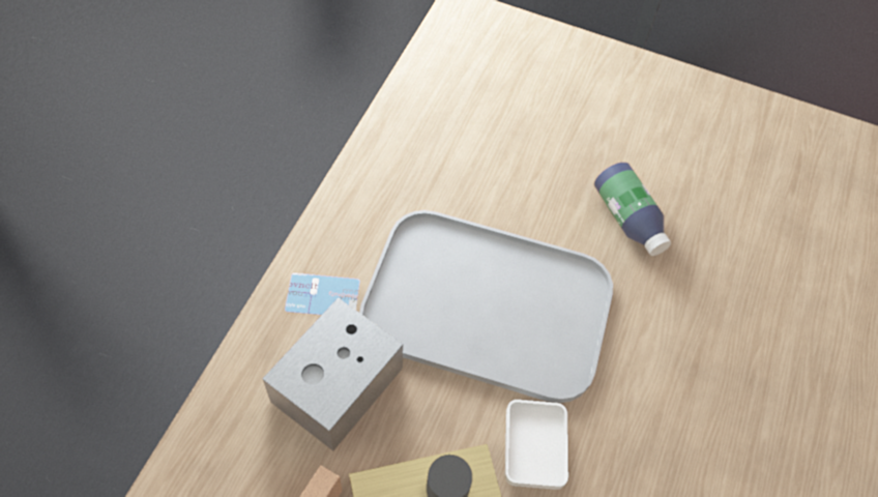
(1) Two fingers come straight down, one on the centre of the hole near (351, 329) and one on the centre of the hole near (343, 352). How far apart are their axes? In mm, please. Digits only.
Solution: 30
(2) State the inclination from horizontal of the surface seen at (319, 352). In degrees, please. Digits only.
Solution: 0
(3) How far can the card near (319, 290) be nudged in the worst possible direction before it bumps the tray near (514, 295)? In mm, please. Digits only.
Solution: 7
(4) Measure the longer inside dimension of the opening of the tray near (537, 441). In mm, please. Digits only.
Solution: 92
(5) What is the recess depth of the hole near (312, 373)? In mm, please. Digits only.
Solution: 7
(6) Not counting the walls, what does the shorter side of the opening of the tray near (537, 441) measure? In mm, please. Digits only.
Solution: 64
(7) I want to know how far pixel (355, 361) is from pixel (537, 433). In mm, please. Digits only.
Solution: 226
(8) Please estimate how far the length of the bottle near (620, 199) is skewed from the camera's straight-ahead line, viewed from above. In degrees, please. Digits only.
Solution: 28
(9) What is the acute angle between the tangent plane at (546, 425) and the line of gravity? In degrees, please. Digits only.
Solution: 90
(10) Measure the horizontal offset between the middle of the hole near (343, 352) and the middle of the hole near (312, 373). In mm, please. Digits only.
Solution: 41
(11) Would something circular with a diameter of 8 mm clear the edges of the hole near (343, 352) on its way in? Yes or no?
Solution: Yes.
